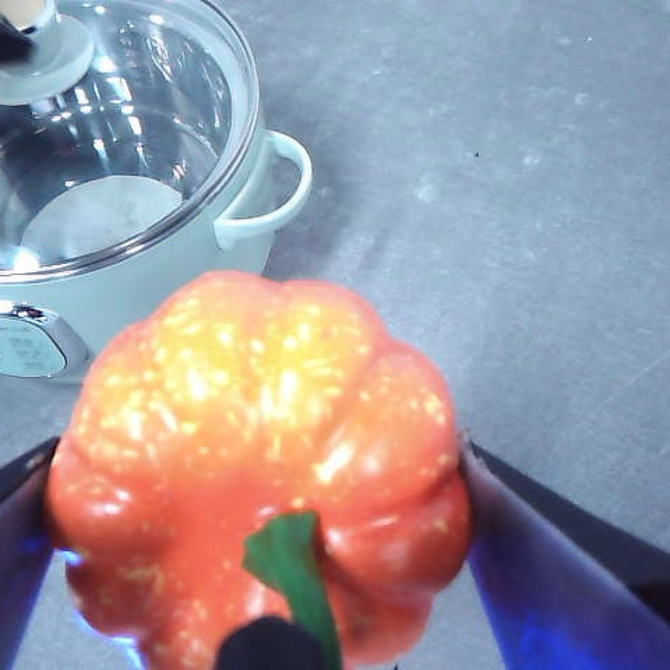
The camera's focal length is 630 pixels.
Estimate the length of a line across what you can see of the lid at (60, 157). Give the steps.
Physical span: about 11.3 cm
Edge pixels: (18, 65), (109, 263)
Span in pixels = sqrt((109 - 18)^2 + (263 - 65)^2) = 218 px
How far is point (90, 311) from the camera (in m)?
0.330
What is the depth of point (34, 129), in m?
0.464
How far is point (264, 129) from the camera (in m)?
0.362
